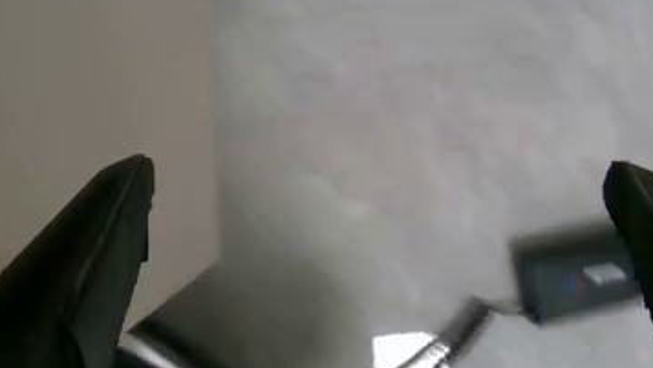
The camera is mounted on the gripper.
Estimate how far point (445, 226) lies from point (531, 39) in the physical scene. Use centimetres.
27.2
Find the distance between point (531, 39) and the camera. Use centimetres.
78.6
Kindly provide the distance between point (203, 332) and point (544, 81). Use centimetres.
55.0
Find the depth of point (203, 332). Use centimetres.
76.6
How far apart, point to point, are point (244, 165) and point (273, 8) (centimetres)?
20.4
What's the range from the camera to point (544, 81) (centimetres)?
78.8
